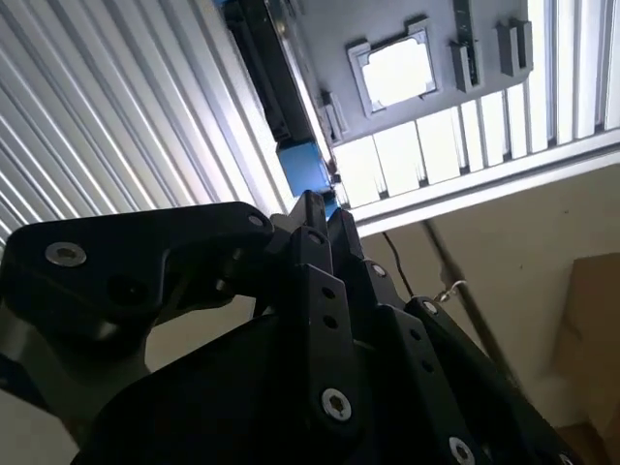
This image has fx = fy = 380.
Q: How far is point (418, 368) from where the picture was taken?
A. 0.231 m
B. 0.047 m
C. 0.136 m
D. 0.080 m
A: D
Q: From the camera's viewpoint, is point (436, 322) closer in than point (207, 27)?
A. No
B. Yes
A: B
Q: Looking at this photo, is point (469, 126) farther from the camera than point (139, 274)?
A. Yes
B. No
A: A
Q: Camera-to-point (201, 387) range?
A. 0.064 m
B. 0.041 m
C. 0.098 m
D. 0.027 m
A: A
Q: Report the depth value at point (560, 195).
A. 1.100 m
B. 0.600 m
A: A
